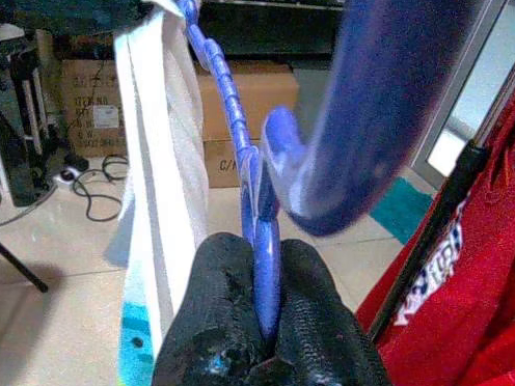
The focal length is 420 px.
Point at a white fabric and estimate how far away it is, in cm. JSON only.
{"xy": [166, 187], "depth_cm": 14.7}
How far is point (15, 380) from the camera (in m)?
0.987
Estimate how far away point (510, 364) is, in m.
0.332
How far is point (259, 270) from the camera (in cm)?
7.2
